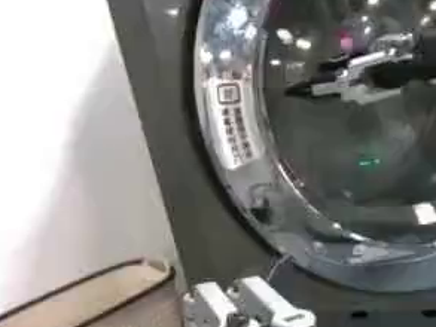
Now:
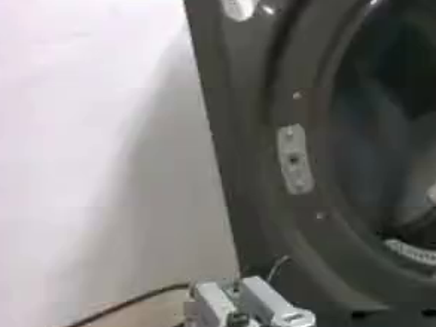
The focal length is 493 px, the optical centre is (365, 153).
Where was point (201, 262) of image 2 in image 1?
[156, 237]
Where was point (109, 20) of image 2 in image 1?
out of view
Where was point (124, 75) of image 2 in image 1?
[61, 46]
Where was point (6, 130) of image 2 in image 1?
out of view
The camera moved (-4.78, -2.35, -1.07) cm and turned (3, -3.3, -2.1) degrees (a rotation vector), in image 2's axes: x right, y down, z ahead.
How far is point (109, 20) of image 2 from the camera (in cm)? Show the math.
Same point in image 1: out of view, so can't triangulate
Depth by eye ~ 133.5 cm
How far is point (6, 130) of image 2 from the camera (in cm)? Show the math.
Same point in image 1: out of view, so can't triangulate
Depth by eye ~ 125.6 cm
